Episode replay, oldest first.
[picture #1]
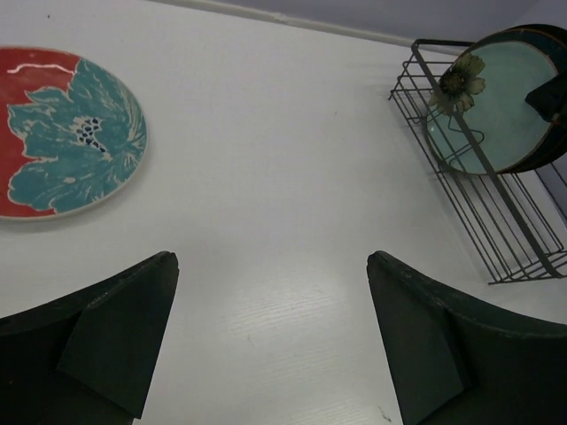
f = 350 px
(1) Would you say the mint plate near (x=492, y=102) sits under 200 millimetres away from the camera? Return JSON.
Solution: {"answer": false}
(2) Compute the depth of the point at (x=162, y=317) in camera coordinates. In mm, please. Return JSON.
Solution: {"answer_mm": 131}
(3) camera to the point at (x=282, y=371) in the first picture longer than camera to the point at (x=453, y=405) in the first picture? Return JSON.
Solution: {"answer": true}
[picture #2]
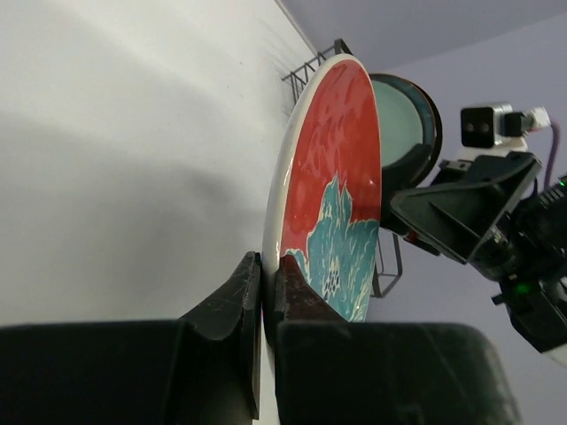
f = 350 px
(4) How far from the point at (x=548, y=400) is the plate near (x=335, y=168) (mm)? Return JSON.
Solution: {"answer_mm": 735}
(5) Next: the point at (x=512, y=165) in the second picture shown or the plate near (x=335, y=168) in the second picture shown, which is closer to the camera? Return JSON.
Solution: {"answer": "plate near (x=335, y=168) in the second picture shown"}
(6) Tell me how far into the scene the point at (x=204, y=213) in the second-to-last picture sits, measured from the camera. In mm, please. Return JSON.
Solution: {"answer_mm": 405}
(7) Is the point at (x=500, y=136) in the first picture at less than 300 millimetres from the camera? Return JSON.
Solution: {"answer": false}
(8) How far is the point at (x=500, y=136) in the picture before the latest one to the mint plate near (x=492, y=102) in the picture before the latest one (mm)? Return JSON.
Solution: {"answer_mm": 57}
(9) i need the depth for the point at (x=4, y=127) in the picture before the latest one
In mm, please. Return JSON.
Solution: {"answer_mm": 352}
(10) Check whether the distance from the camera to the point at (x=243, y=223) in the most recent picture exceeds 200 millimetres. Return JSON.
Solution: {"answer": true}
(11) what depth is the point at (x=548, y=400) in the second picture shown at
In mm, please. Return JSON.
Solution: {"answer_mm": 649}
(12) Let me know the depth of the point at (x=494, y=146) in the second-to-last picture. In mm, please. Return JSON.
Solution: {"answer_mm": 513}
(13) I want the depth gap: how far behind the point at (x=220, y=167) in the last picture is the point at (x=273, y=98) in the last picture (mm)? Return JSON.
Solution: {"answer_mm": 153}
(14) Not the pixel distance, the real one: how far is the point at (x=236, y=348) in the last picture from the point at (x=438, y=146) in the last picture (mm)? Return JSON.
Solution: {"answer_mm": 565}
